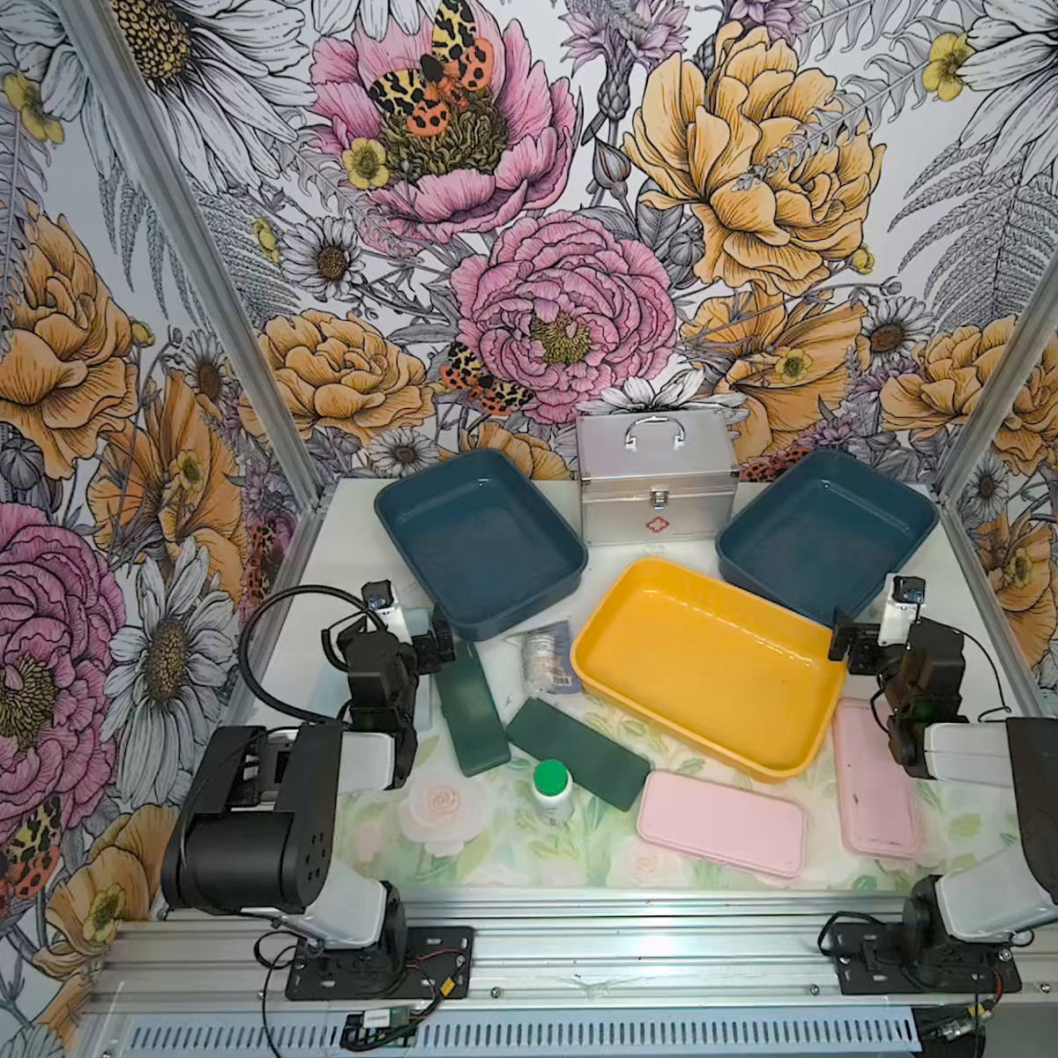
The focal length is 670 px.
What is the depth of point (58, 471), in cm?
69.3
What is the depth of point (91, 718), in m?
0.738
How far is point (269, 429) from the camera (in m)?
1.122
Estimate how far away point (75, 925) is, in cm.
71.5
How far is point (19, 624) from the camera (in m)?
0.647
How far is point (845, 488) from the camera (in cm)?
122.3
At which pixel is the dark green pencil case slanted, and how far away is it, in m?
(609, 772), 0.882 m
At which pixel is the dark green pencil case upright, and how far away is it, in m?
(479, 741), 0.914 m
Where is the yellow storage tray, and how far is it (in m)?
(657, 638), 1.027 m
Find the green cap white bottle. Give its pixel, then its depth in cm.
(552, 780), 79.2 cm
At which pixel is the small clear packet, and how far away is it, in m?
(550, 666), 0.965 m
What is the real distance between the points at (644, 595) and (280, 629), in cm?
57.1
